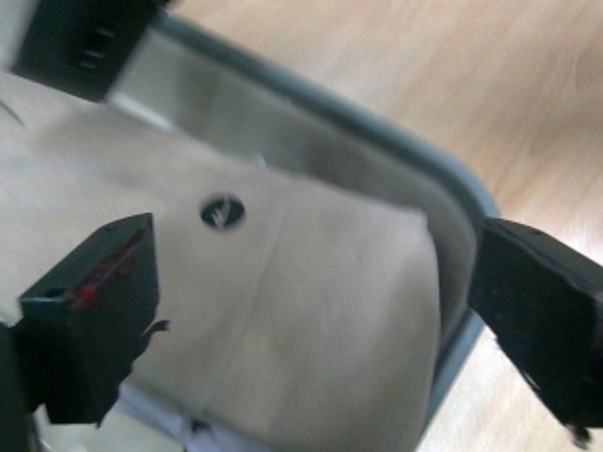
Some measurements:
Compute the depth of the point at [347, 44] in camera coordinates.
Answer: 27.6 cm
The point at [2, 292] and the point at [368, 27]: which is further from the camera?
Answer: the point at [368, 27]
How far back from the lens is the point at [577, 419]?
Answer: 7.3 cm
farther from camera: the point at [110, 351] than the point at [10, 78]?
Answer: no
